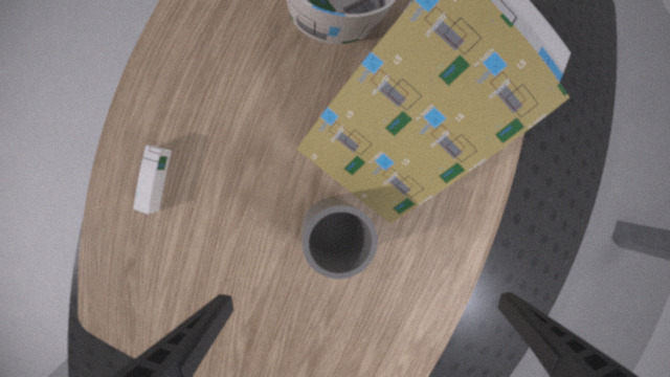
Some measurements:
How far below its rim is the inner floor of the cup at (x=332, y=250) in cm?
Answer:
5cm
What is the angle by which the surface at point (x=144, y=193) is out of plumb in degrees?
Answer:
89°
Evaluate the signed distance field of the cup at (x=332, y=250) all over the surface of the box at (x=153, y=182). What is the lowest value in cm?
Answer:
14cm
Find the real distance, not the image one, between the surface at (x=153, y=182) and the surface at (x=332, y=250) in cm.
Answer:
17cm
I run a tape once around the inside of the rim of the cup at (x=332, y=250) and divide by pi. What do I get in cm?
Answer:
5cm
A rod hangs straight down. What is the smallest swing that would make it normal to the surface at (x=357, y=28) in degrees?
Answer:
87°
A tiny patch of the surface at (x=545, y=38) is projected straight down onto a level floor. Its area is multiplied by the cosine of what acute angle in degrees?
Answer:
0°
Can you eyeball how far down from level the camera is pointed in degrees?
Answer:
81°
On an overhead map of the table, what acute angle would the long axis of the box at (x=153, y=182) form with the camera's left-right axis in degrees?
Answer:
74°
